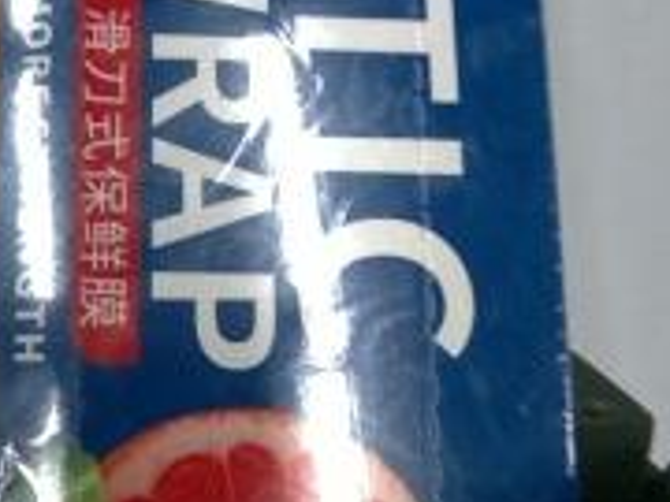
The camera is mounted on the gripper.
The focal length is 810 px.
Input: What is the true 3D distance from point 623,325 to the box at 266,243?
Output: approximately 13.0 cm
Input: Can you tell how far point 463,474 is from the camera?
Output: approximately 7.4 cm
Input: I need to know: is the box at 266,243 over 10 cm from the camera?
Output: nope
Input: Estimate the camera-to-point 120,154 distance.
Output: approximately 7.4 cm
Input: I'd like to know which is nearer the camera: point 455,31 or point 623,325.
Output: point 455,31
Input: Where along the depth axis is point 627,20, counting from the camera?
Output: approximately 20.1 cm
